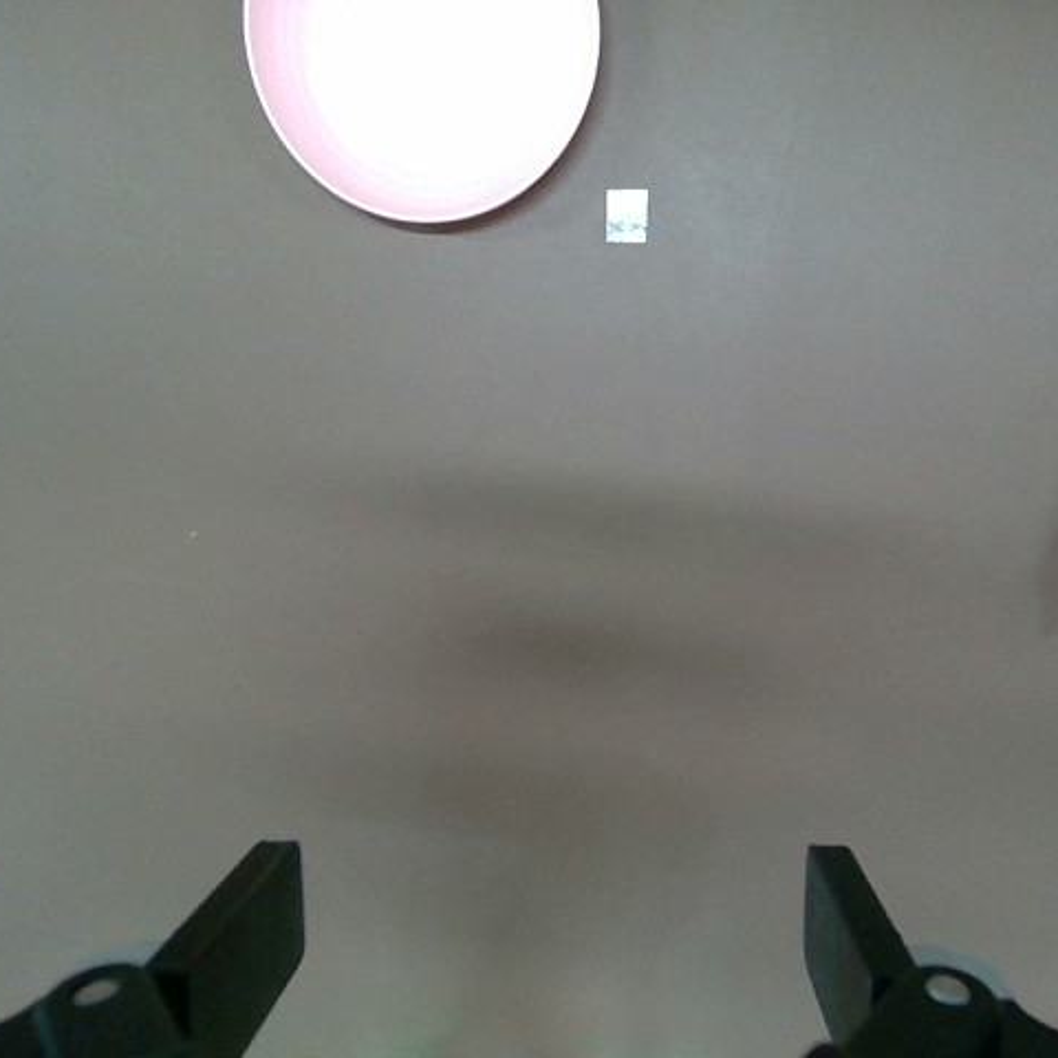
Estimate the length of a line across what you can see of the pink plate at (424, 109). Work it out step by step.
True size ~ 17.9 cm
Edges: (265, 111), (583, 111)
Size in the image = 583 - 265 = 318 px
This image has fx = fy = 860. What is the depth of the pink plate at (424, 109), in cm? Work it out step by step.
Depth = focal length * true size / size in the image = 860 * 17.9 / 318 = 48.4 cm
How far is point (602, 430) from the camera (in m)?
0.541
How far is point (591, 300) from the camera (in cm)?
52.2
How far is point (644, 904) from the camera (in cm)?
62.6
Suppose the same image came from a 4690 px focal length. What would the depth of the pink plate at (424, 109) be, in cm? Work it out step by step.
Depth = focal length * true size / size in the image = 4690 * 17.9 / 318 = 264.0 cm
